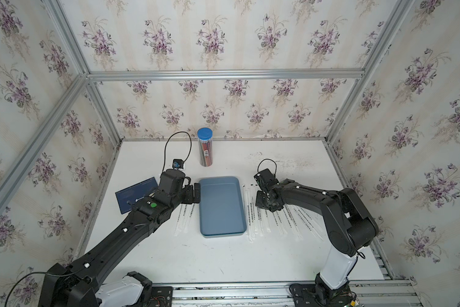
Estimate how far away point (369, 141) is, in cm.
100.1
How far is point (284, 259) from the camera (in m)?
0.83
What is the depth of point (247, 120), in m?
1.19
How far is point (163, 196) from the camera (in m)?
0.61
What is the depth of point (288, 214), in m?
0.95
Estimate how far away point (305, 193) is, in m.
0.61
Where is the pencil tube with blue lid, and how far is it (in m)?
(205, 135), 0.978 m
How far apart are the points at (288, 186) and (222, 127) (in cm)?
62.7
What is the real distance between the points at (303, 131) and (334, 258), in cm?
81.9
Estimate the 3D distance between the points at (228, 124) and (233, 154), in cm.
17.2
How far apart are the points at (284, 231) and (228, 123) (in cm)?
61.3
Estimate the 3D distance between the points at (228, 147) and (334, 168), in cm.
55.8
